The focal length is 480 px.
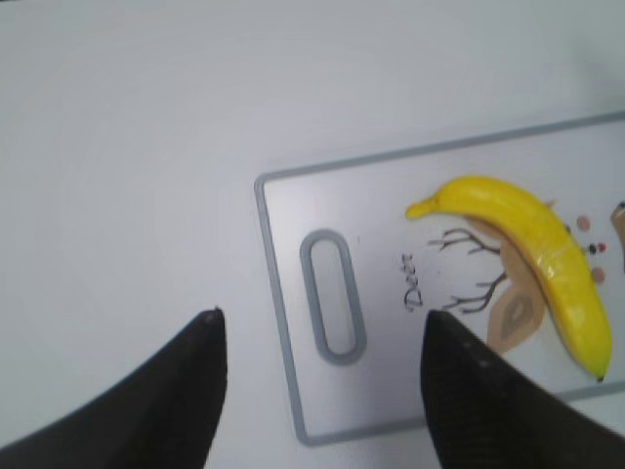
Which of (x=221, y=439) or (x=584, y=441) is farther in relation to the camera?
(x=221, y=439)

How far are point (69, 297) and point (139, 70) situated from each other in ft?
0.65

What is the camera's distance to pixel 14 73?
413mm

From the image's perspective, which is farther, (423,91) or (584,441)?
(423,91)

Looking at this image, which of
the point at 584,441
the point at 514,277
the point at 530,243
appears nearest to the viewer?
the point at 584,441

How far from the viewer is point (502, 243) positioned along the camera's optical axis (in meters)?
0.39

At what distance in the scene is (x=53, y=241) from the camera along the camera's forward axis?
39.6 centimetres

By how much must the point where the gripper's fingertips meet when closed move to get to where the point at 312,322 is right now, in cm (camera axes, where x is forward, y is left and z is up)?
(26.1, 0.4, -4.9)

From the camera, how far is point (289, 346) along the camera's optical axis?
382 millimetres

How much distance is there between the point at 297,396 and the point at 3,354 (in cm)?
23.7

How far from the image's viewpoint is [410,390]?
37.6 cm

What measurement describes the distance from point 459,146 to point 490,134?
2.8 centimetres

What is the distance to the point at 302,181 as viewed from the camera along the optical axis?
1.294 ft

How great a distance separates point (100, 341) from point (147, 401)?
34.5cm

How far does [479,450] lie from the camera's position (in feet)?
0.31

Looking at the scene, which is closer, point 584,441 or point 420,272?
point 584,441

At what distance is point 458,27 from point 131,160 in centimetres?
29.9

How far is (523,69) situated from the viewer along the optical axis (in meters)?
0.41

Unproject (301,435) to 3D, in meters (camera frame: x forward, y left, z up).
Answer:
(0.373, 0.011, -0.166)

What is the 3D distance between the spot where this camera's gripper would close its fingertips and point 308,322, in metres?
0.27

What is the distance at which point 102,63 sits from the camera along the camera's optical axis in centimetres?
41.3

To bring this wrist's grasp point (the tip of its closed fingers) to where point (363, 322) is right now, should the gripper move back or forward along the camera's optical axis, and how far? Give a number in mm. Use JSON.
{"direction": "forward", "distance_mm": 261}

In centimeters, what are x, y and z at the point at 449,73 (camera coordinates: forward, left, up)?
(40.8, -11.4, 12.4)

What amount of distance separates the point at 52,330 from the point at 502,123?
0.40 meters

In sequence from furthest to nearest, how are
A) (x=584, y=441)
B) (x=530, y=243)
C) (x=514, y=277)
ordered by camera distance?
(x=514, y=277) → (x=530, y=243) → (x=584, y=441)

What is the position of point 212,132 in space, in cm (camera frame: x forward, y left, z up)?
(40.5, 8.7, 7.4)

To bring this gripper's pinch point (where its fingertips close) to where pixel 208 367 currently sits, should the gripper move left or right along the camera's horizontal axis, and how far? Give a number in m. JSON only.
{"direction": "left", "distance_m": 0.028}
